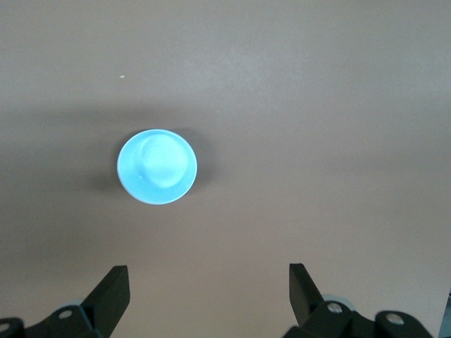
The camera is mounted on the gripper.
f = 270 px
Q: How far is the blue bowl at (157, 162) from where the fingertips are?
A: It measures 12in.
